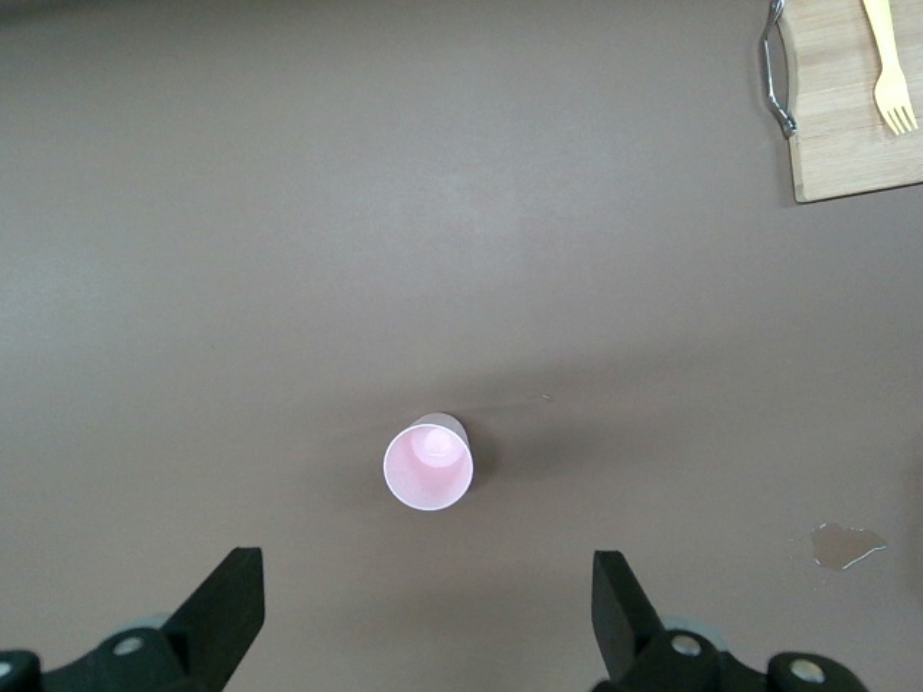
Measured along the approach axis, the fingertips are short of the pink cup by 382 millimetres.
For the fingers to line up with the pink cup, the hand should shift 28 millimetres left.
